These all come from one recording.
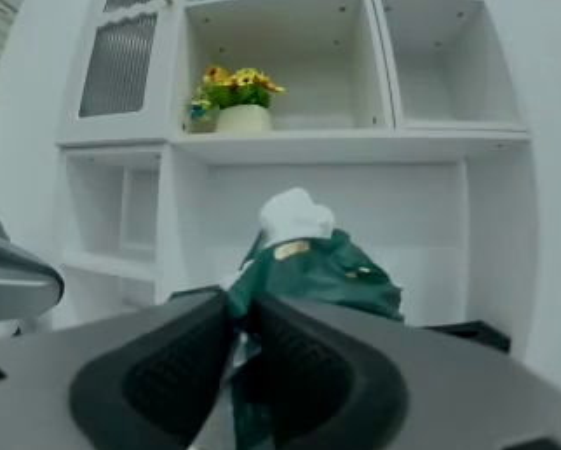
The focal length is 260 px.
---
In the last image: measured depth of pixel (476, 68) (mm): 476
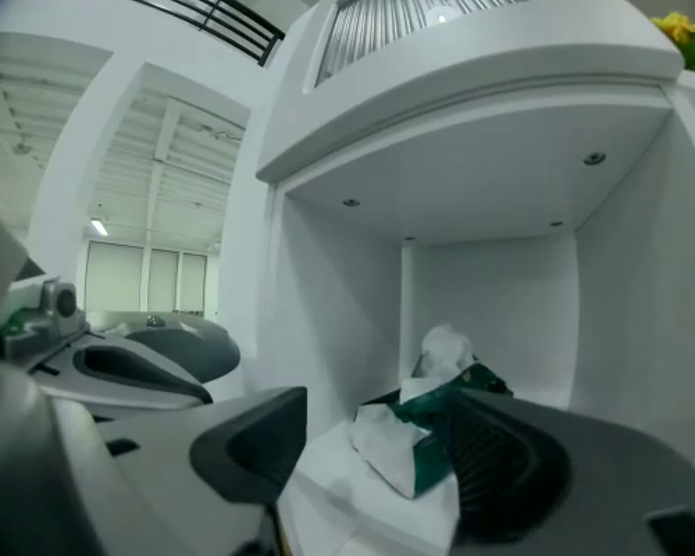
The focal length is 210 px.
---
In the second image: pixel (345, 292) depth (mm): 224
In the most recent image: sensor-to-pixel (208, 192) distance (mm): 2650
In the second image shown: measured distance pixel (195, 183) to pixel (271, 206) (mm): 3148
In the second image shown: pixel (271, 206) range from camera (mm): 180
